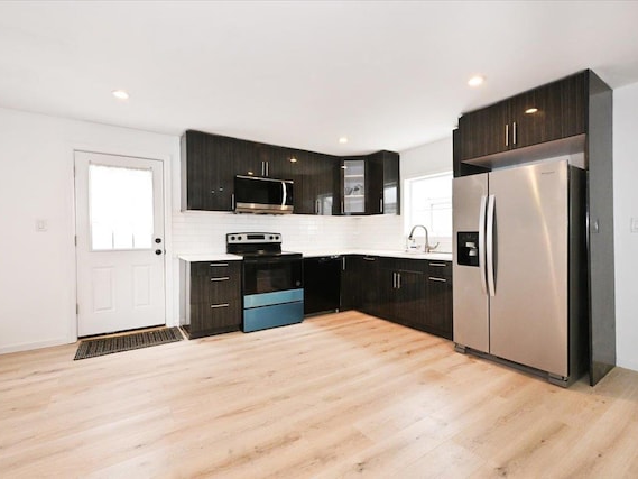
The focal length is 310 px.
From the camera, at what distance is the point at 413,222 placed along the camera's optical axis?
4566 millimetres

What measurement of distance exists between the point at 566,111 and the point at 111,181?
4.40 metres

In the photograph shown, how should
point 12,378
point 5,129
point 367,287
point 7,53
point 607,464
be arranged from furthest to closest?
point 367,287, point 5,129, point 12,378, point 7,53, point 607,464

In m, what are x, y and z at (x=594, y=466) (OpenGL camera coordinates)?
(1.35, -1.11, -1.58)

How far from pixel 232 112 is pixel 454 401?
3.10 m

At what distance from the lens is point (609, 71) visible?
2.41 meters

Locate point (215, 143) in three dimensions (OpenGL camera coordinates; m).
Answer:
(-1.25, 1.17, -3.73)

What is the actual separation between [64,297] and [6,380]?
100cm

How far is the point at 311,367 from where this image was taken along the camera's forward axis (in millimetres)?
2679

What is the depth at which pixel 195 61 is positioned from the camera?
7.10ft

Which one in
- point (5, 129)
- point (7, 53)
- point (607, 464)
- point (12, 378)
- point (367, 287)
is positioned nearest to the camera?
point (607, 464)

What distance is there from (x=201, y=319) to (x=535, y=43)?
3.65 m

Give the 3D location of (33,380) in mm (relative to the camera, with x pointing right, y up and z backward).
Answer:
(-2253, -1112, -2376)

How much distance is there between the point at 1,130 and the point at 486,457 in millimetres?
4662

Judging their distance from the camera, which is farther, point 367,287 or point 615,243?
point 367,287

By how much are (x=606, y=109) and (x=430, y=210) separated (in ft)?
6.64

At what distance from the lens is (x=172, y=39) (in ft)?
6.29

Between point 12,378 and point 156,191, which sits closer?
point 12,378

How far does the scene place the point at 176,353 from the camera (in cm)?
295

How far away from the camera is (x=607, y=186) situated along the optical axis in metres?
2.64

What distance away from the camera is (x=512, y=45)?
2043 millimetres

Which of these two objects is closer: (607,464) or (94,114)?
(607,464)

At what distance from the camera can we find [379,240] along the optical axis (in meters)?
4.97
